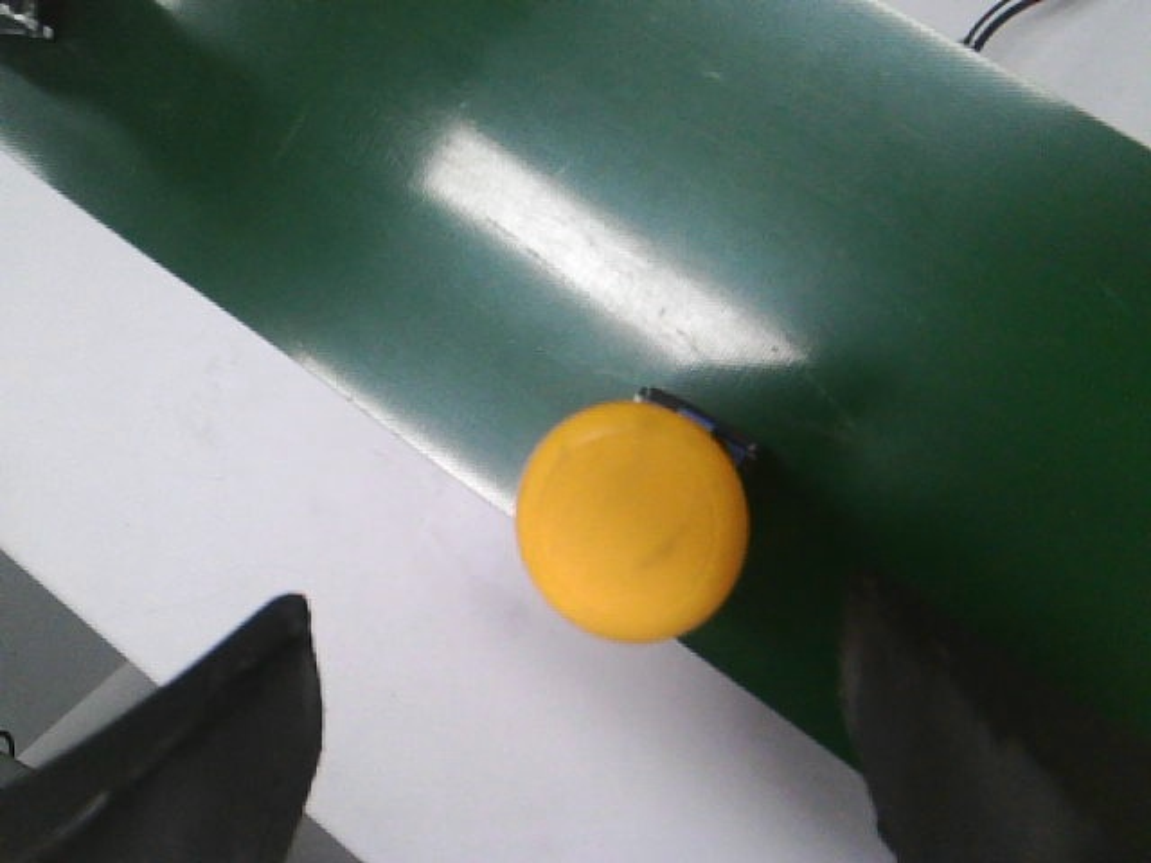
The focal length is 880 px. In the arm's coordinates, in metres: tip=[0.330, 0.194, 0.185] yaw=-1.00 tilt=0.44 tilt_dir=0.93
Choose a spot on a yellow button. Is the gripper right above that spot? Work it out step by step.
Yellow button: pixel (633, 504)
Going straight down, the gripper lands at: (609, 628)
Gap right in the picture ≈ 0.005 m
Gap up in the picture ≈ 0.018 m
Picture right, in the arm's axes = (cos(yaw), sin(yaw)) = (cos(-1.00), sin(-1.00)) = (0.540, -0.841)
Picture up, in the arm's axes = (-sin(yaw), cos(yaw)) = (0.841, 0.540)
Move = gap right * picture right + gap up * picture up = 0.005 * (0.540, -0.841) + 0.018 * (0.841, 0.540) = (0.018, 0.006) m
New position = tip + move = (0.330, 0.194) + (0.018, 0.006) = (0.348, 0.200) m
Distance to move = sqrt(0.018^2 + 0.006^2) = 0.019 m
Lined up (within 0.02 m)? 0.019 < 0.02, so yes
